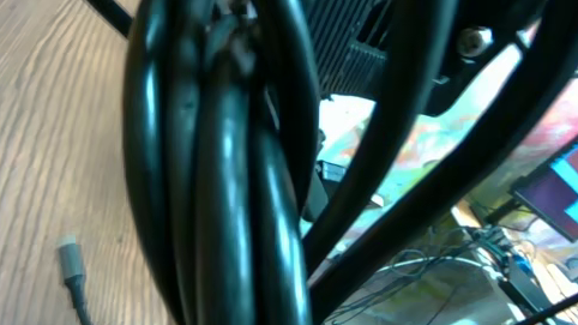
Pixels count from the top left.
Going by depth from the camera, is the spot at pixel (x=22, y=149) the nearer one relative to the spot at pixel (x=518, y=284)?
A: No
B: Yes
B
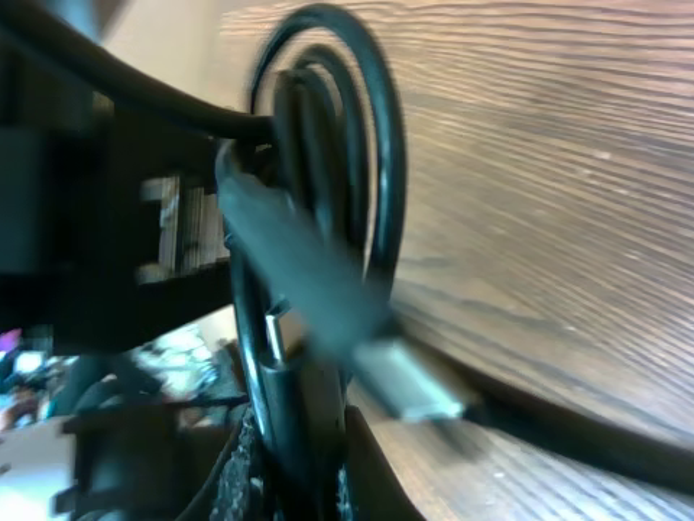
Going by depth from the camera, is the spot at pixel (x=109, y=271) the nearer one relative to the spot at pixel (x=623, y=410)?
A: No
B: Yes
B
